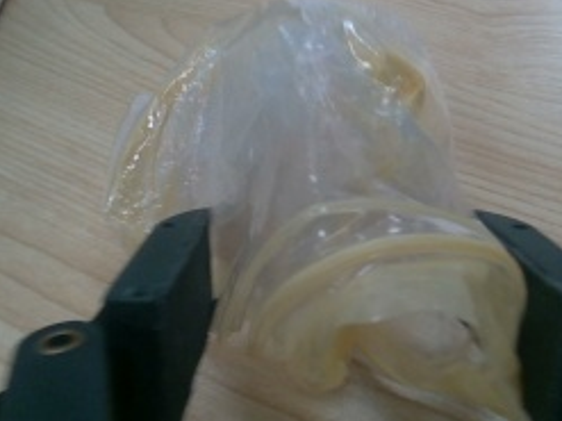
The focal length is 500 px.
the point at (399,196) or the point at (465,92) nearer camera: point at (399,196)
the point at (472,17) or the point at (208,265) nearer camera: point at (208,265)
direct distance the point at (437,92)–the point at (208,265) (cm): 9.9
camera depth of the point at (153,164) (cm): 14.8
